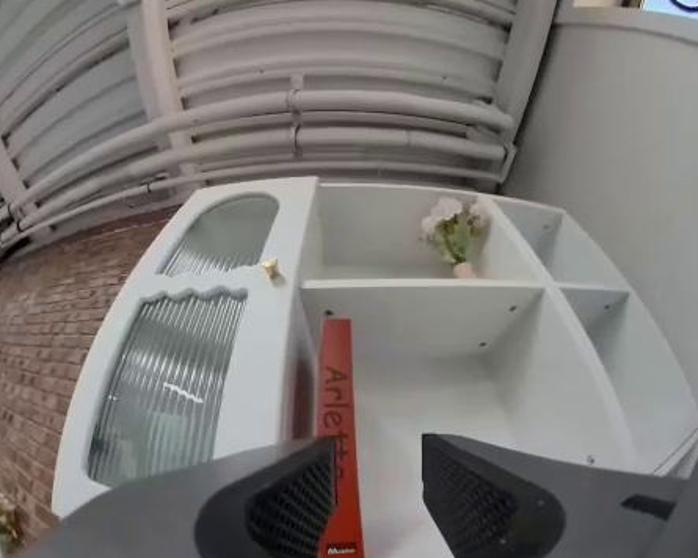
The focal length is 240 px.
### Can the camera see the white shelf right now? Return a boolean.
True

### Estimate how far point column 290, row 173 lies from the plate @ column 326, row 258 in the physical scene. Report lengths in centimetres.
I don't see the plate anywhere in the frame.

